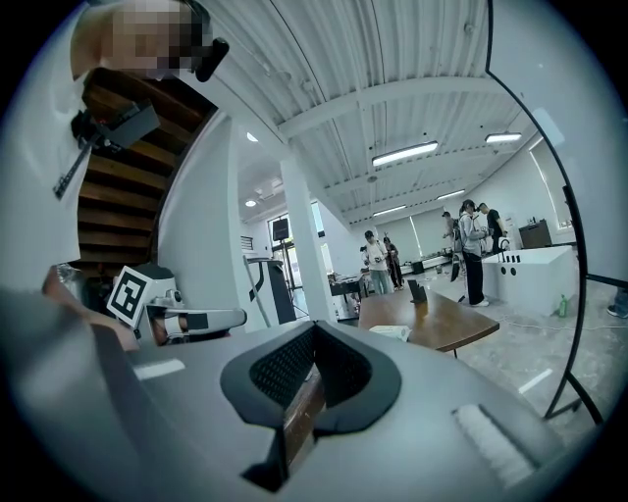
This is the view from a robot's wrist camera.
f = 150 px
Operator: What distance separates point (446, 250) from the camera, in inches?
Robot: 161.7 in
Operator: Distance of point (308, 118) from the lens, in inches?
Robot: 53.6 in
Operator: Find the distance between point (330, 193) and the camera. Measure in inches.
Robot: 129.7 in
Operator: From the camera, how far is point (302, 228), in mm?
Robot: 1631 mm
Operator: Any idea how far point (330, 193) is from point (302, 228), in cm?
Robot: 202.7 cm
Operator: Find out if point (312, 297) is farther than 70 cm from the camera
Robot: Yep
